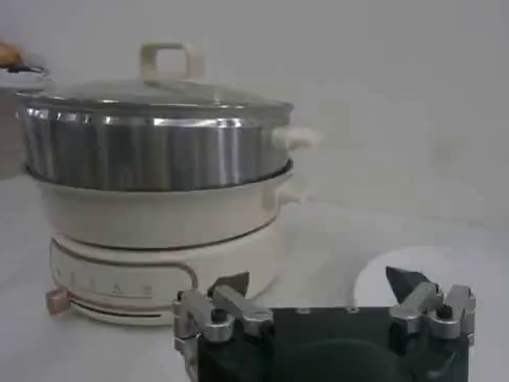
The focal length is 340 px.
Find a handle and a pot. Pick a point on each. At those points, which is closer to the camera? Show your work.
Handle: at (152, 75), depth ≈ 40.0 cm
Pot: at (161, 132), depth ≈ 27.9 cm
Depths: 27.9 < 40.0
Closer: pot
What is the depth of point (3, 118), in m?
0.947
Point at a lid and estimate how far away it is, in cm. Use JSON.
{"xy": [152, 97], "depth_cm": 30.1}
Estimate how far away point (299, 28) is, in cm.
67.9
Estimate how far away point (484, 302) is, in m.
0.415
